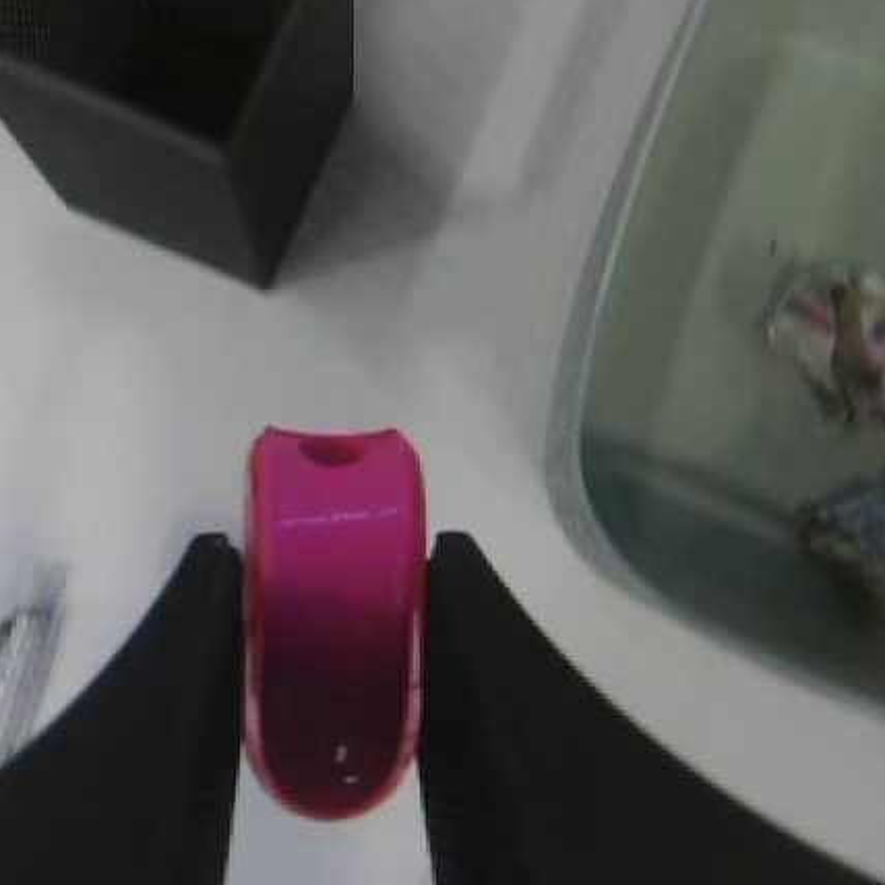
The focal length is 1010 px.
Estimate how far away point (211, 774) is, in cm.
8.6
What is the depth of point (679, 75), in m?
0.236
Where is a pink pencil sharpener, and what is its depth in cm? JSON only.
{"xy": [336, 617], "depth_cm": 10.6}
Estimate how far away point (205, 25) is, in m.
0.317
